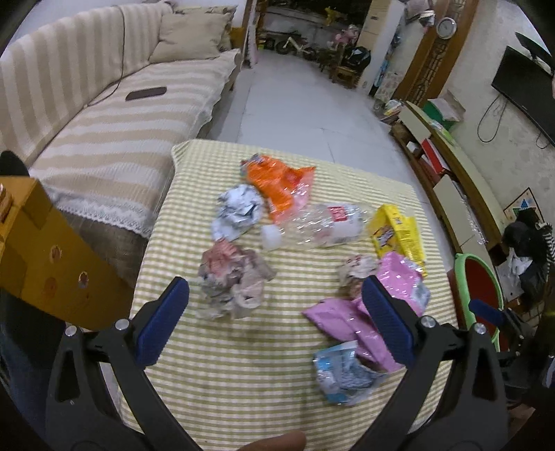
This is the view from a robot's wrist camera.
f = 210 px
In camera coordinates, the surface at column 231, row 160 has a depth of 0.375 m.
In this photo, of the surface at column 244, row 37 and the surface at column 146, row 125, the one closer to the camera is the surface at column 146, row 125.
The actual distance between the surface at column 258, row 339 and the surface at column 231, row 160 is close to 0.297 m.
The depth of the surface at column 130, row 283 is 0.313 m.
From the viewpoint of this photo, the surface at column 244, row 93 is 1.610 m away.
